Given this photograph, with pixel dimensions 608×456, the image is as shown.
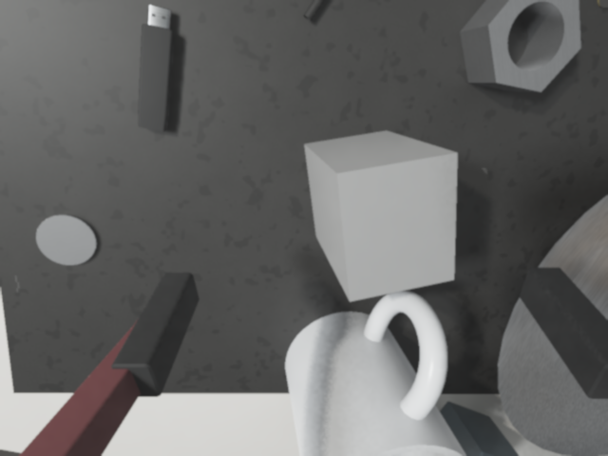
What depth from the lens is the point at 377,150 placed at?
136 millimetres

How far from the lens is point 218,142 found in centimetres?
16.3

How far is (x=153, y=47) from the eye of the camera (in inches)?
5.54

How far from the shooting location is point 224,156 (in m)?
0.17

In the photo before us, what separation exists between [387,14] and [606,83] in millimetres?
120

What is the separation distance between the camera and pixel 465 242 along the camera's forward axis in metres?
0.20

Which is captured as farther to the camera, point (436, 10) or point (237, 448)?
point (237, 448)

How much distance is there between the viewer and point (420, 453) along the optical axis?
0.18 meters

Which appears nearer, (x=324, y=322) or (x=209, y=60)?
(x=209, y=60)

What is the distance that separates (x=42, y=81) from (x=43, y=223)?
2.33 inches

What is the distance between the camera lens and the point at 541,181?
0.647ft

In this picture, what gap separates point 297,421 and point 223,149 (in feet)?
0.42

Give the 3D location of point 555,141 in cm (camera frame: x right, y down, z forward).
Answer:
(12.9, -4.5, 19.0)

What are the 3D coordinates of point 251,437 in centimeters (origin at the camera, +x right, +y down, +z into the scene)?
(-3.3, 13.0, 22.9)

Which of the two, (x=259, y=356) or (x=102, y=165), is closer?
(x=102, y=165)

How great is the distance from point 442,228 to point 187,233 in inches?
4.48

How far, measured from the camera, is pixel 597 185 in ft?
0.67

